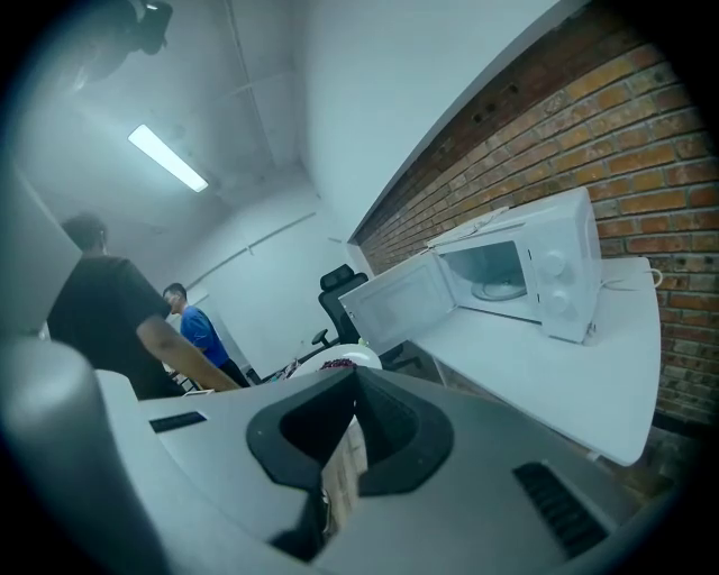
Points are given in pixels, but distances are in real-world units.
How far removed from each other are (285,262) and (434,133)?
263.3 centimetres

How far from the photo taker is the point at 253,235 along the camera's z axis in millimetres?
2513

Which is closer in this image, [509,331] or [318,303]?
[509,331]

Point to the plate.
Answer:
(362, 355)

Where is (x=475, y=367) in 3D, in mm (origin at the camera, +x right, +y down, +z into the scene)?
(260, 192, 317)

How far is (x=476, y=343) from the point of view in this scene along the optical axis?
1.253ft

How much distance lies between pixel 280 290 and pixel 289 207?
1418 millimetres

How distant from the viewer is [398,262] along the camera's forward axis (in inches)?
72.51

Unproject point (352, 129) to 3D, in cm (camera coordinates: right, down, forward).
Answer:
(-5.5, -105.7, 94.0)

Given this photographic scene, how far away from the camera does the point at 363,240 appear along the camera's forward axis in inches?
98.10

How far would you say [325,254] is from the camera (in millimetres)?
2825

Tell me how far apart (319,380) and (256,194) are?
3.368 metres

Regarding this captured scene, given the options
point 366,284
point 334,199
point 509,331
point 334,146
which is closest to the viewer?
point 509,331

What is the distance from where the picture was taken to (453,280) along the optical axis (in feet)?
1.905

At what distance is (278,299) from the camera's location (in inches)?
104.75

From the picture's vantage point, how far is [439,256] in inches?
22.13

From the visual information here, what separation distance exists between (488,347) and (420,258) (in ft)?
1.113

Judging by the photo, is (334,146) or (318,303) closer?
(334,146)
